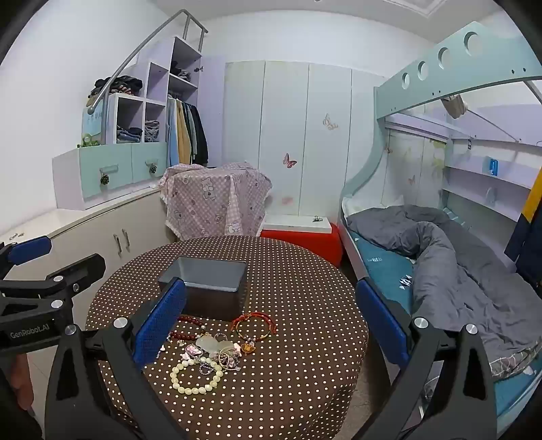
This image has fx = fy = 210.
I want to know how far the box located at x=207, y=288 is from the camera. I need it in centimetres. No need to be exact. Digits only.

30

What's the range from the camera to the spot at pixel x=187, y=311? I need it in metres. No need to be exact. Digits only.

0.32

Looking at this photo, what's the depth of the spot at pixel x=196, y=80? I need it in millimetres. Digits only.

1500

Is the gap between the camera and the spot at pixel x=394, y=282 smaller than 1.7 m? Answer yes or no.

Yes.

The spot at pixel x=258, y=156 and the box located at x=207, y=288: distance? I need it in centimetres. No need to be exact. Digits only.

163

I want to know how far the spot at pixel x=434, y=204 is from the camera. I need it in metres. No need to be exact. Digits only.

1.65

